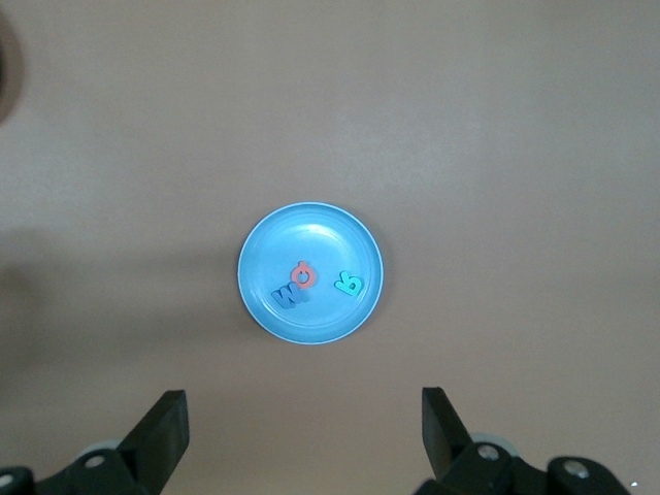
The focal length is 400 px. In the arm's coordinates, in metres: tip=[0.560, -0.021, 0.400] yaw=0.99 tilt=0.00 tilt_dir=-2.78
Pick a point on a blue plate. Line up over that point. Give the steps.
Blue plate: pixel (310, 262)
Spot straight below the gripper: (322, 259)
Error right in the picture ≈ -0.016 m
Error up in the picture ≈ -0.002 m
Picture right, in the arm's axes = (cos(yaw), sin(yaw)) = (cos(0.99), sin(0.99)) = (0.549, 0.836)
Picture up, in the arm's axes = (-sin(yaw), cos(yaw)) = (-0.836, 0.549)
Move = error right × picture right + error up × picture up = -0.016 × (0.549, 0.836) + (-0.002) × (-0.836, 0.549) = (-0.007, -0.014) m
New position = tip + move = (0.560, -0.021) + (-0.007, -0.014) = (0.553, -0.035) m
Length of the move = √((-0.007)² + (-0.014)²) = 0.016 m
Lined up already (within 0.02 m)? 0.016 < 0.02, so yes
